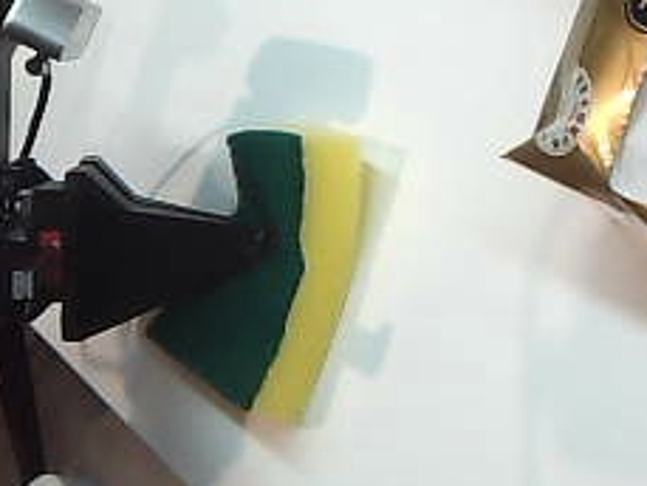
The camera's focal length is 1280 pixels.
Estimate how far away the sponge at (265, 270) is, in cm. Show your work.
True span ≈ 10.8 cm
Edges: (217, 392), (321, 132)
Apparent span = √((321 − 217)² + (392 − 132)²) = 280 px
Distance from the camera = focal length × true span / apparent span = 1280 × 10.8 / 280 = 49.4 cm
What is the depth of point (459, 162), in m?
0.445
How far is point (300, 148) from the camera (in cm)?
50.5
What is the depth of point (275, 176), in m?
0.504
